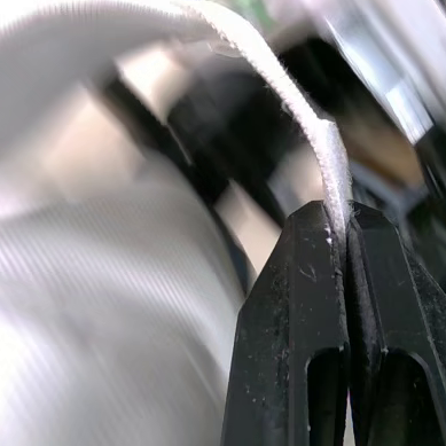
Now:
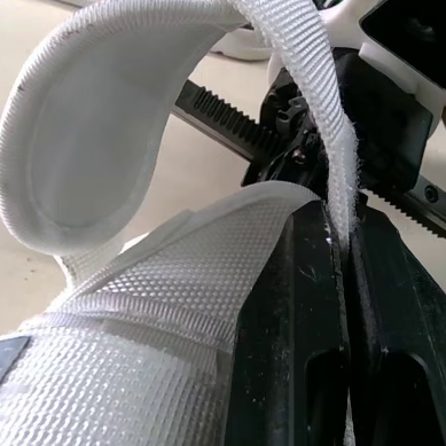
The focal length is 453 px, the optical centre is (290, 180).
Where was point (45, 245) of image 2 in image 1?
out of view
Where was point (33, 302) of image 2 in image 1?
out of view
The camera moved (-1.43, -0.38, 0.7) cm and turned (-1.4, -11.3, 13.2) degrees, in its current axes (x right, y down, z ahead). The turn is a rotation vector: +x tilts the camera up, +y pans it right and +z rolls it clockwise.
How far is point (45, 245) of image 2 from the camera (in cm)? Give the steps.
In image 1: out of view, so can't triangulate
Estimated depth ≈ 10.9 cm
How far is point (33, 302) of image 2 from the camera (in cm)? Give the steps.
In image 1: out of view, so can't triangulate
Estimated depth ≈ 14.5 cm
